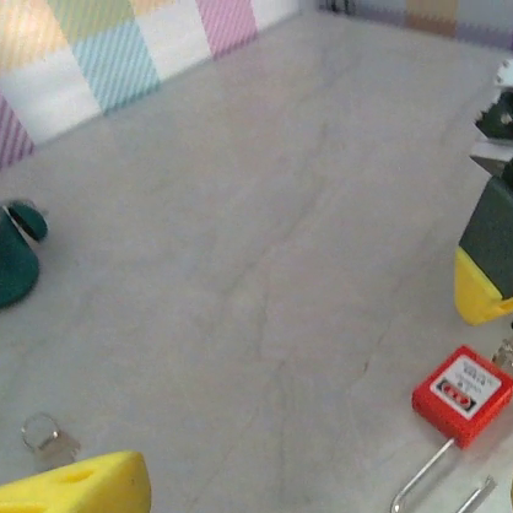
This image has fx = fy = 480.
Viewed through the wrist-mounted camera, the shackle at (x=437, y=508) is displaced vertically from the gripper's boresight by 13.3 cm down.
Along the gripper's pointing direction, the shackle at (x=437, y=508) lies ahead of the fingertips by 10.4 cm.
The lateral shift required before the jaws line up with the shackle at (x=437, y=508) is 5.7 cm to the right.
